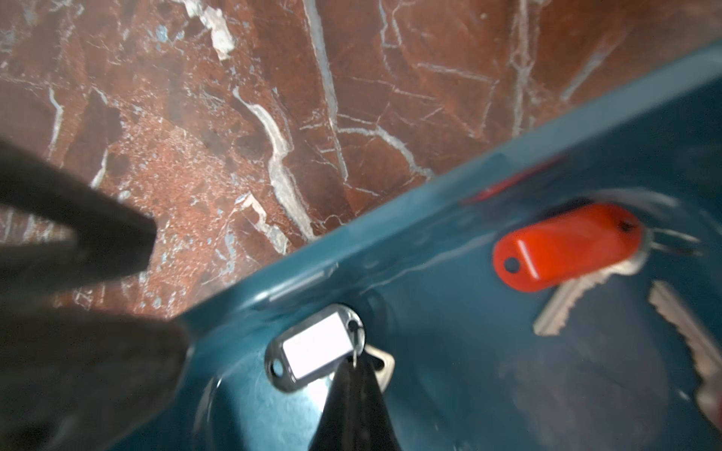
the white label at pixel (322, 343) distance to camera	0.098 metres
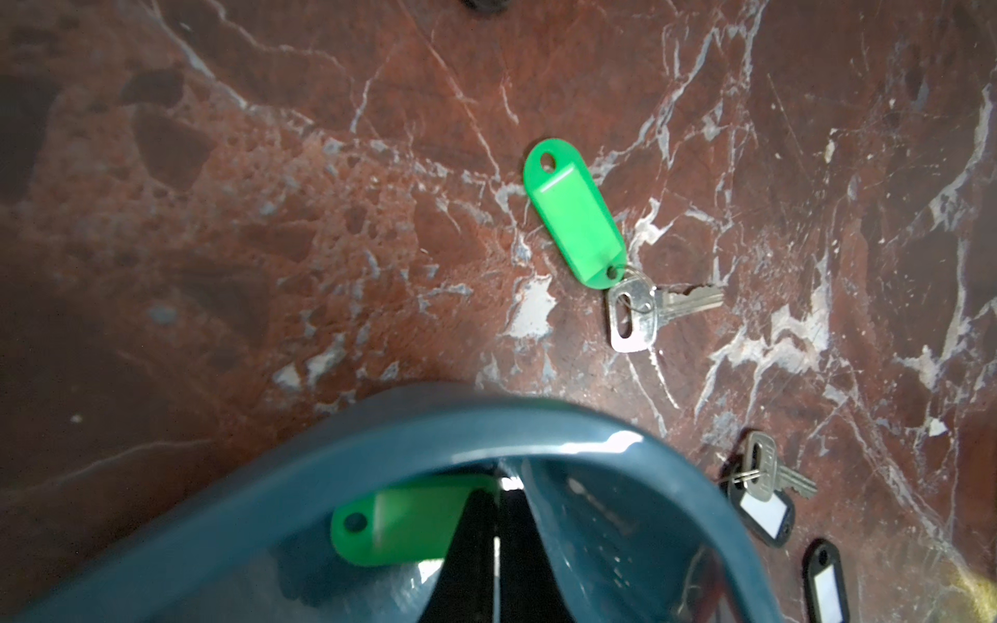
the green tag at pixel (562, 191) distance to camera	0.111 metres
